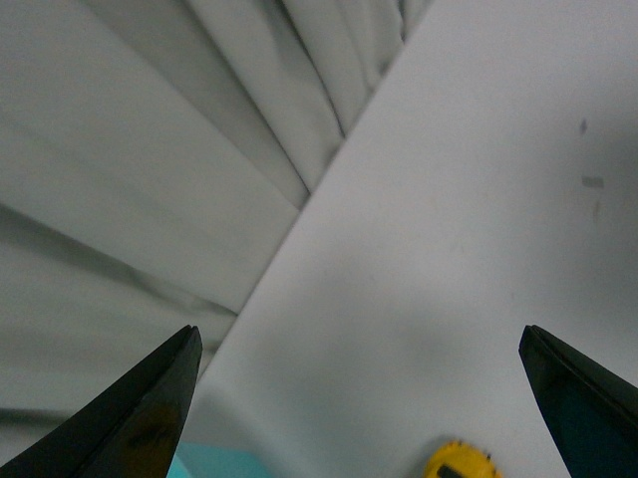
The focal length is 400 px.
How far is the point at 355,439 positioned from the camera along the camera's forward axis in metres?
0.313

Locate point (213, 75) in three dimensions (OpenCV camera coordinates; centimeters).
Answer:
(-7.6, -12.3, 28.6)

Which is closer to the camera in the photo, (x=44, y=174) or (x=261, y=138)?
(x=44, y=174)

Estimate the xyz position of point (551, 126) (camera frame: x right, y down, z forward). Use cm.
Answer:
(20.1, -10.2, 34.1)

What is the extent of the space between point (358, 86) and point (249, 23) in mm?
162

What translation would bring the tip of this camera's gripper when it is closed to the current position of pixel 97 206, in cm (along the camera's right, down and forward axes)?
(-14.5, -4.5, 14.1)

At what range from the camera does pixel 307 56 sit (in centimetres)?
34.9

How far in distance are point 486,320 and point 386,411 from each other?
10.6cm

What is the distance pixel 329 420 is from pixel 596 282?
22.8cm

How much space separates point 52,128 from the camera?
208mm

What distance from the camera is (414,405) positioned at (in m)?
0.304

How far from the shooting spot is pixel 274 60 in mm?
308

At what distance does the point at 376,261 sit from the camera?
0.367 m

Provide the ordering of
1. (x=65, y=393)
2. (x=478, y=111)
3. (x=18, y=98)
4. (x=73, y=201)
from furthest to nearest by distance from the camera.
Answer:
(x=478, y=111), (x=65, y=393), (x=73, y=201), (x=18, y=98)

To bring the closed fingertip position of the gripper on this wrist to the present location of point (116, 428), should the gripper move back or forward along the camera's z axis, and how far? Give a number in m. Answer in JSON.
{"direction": "back", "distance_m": 0.037}

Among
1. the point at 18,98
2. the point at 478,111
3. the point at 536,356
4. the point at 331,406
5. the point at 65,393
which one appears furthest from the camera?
the point at 478,111

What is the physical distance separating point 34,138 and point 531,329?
23.8 centimetres

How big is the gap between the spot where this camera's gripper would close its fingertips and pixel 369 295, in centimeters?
25.9

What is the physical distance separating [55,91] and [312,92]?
216 millimetres

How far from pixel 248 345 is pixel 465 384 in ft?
0.665

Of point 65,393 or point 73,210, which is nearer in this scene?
point 73,210

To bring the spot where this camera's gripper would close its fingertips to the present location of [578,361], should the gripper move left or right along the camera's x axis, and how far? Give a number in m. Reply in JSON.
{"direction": "right", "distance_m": 0.045}

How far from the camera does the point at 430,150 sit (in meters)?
0.387

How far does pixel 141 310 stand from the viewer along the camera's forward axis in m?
0.314

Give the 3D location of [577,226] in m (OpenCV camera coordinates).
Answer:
(0.198, -0.014, 0.301)

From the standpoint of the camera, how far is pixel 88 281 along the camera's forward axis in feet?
0.895

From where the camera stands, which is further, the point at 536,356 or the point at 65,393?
the point at 65,393
